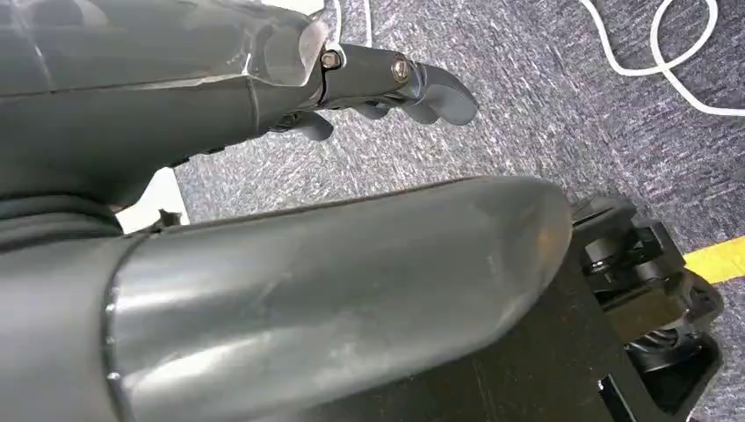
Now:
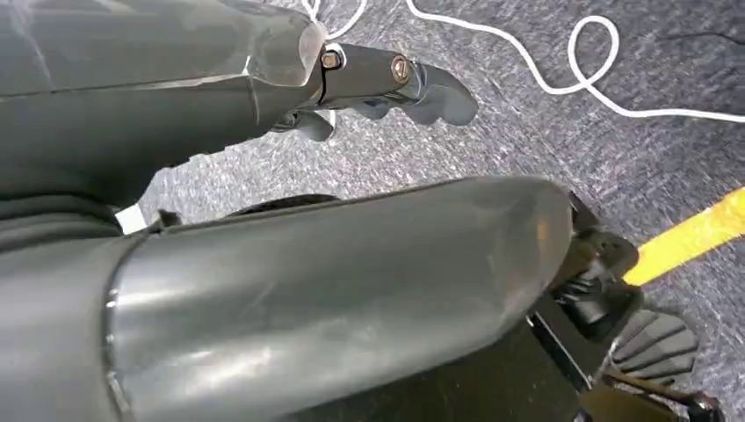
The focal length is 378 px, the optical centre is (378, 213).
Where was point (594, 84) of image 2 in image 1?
[673, 69]
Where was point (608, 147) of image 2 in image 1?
[672, 143]
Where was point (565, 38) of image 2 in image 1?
[651, 9]
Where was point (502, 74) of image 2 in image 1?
[567, 43]
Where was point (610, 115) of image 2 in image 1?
[683, 108]
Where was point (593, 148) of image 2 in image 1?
[654, 141]
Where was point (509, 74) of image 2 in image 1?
[576, 44]
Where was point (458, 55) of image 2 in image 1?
[520, 14]
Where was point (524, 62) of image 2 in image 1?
[596, 33]
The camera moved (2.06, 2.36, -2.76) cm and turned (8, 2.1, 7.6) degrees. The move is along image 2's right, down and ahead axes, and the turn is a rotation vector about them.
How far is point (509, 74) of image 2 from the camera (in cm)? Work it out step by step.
Same point in image 1: (576, 44)
Lens distortion: small
With the camera's turn undone = (576, 44) rotated by (-8, -2.1, -7.6) degrees = (530, 84)
Shift in x = 530 − 509 = 21 px
Pixels from centre = 530 − 378 = 152 px
Depth = (focal length × move right − pixels from centre × move ahead) / shift = (378 × 2.06 − 152 × (-2.76)) / 21 = (778.68 − (-419.52)) / 21 = 1198.2 / 21 = 57.1 cm
